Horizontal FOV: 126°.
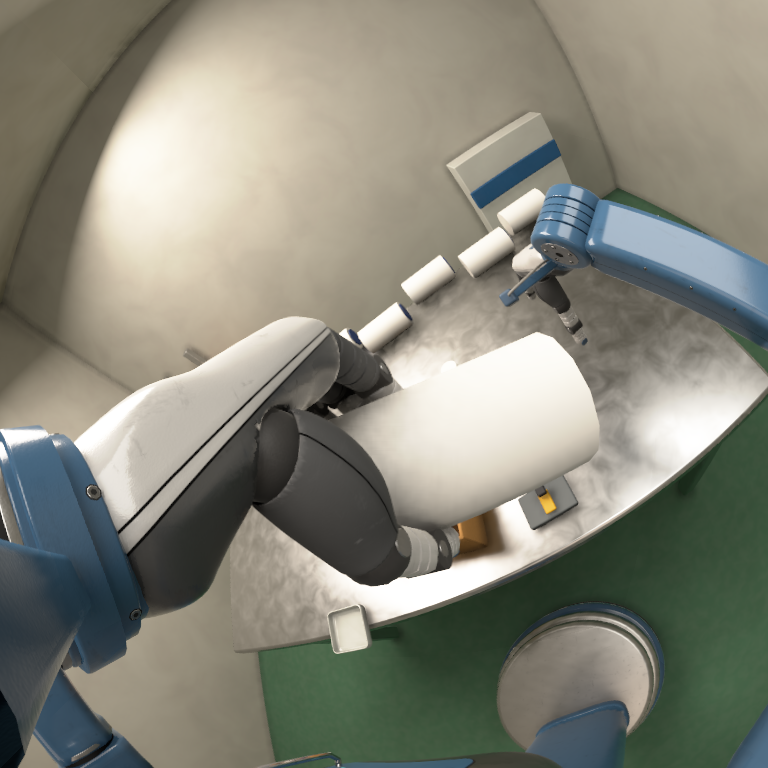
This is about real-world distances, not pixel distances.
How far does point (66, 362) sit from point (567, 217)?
114.04 inches

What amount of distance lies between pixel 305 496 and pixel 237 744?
2520 mm

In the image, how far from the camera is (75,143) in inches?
40.08

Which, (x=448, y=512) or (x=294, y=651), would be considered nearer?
(x=448, y=512)

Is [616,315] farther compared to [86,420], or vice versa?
[86,420]

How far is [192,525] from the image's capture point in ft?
0.223

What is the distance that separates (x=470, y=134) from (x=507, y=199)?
438mm

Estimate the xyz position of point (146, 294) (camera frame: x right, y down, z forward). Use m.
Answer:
(-1.485, -0.560, 1.777)

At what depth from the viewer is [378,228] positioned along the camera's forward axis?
187.8cm

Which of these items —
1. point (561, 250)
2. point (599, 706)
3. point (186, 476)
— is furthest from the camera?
point (599, 706)

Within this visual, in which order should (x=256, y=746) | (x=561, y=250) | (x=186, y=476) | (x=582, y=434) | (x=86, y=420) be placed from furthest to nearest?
(x=86, y=420) > (x=256, y=746) > (x=561, y=250) > (x=582, y=434) > (x=186, y=476)

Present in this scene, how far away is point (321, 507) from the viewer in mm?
102

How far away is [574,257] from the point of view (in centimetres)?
33.4

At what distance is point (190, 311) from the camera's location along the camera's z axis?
1.945 m

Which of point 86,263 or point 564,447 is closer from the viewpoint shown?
point 564,447

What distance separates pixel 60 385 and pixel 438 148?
2.844 meters

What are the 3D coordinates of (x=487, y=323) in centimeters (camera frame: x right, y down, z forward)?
(28.0, -16.3, 90.3)

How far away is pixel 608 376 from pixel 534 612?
41.87 inches

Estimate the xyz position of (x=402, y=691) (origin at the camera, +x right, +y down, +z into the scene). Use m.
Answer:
(0.087, 1.446, 1.186)

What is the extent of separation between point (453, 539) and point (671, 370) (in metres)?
0.638

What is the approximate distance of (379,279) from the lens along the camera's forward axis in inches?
83.15

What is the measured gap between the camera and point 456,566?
2.043 ft

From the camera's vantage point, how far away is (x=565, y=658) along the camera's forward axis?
0.732 metres
